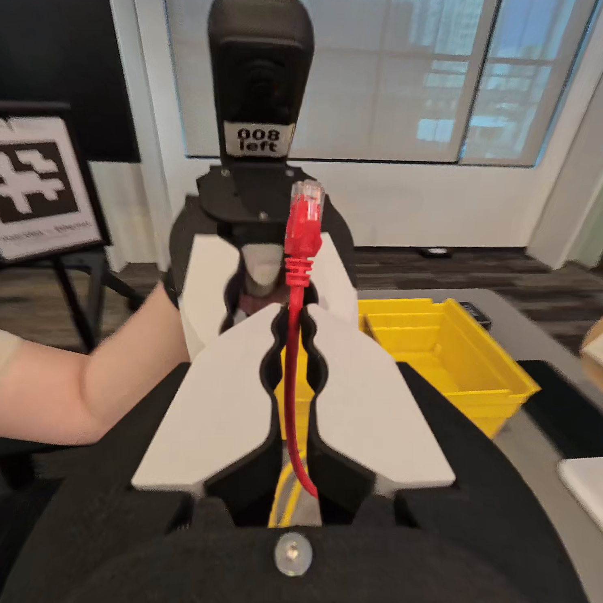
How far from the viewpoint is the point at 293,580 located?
0.04 m

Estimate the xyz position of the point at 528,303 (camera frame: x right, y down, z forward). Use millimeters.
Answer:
(1613, 25, 2333)

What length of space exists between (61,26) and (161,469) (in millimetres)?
1504

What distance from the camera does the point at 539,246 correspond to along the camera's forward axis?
123.81 inches

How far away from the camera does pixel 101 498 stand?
0.06 m

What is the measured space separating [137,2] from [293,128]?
111.97 inches

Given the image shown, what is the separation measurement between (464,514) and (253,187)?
19.2cm

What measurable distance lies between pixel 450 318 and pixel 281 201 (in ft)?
1.37

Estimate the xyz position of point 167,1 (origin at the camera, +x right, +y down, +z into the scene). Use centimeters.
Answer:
(-86.6, -192.1, 225.5)

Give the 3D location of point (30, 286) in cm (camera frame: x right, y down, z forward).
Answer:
(-185.8, -9.3, 223.4)

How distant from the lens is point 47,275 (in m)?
2.39

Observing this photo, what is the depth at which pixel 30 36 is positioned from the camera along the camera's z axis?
1.07m

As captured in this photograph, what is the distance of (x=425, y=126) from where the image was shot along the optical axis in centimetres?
276.2

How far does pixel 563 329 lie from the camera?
203.5cm

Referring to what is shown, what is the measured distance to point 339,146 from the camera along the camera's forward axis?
9.033ft

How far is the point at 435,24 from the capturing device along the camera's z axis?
246.8 cm

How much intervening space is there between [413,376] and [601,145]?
3.60 meters
